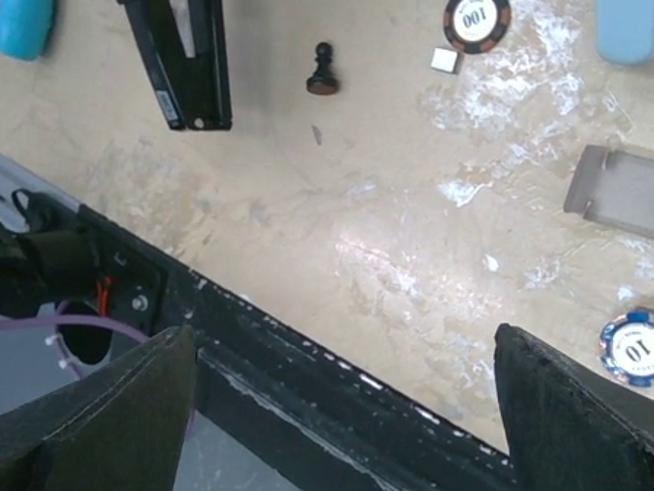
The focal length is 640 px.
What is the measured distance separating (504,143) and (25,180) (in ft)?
1.634

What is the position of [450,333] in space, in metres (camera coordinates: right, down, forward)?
(0.078, 0.056, 0.399)

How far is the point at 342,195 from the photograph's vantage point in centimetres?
43.5

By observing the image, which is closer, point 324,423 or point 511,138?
point 511,138

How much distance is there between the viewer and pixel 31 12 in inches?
22.33

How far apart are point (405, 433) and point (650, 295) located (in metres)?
0.181

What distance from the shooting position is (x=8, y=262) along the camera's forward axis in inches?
19.14

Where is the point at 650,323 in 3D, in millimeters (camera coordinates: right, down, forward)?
(165, 40, 316)

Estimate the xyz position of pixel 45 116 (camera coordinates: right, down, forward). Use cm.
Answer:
(-27.1, -12.5, 62.3)

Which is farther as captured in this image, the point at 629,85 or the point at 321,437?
the point at 321,437

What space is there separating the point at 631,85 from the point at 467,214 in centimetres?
11.3

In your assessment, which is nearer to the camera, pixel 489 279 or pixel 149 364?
pixel 149 364

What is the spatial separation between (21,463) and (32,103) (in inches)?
25.06

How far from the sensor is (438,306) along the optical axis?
402mm

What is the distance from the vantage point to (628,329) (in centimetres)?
32.2

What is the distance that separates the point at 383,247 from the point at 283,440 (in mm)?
173

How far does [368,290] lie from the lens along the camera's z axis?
43.1 centimetres

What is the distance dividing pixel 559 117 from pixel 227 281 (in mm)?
280

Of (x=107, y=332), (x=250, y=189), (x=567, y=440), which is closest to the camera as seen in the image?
(x=567, y=440)

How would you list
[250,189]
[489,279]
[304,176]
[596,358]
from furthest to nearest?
1. [250,189]
2. [304,176]
3. [489,279]
4. [596,358]

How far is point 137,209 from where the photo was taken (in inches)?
22.02

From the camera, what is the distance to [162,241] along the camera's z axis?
0.545m

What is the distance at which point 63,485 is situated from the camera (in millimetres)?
82
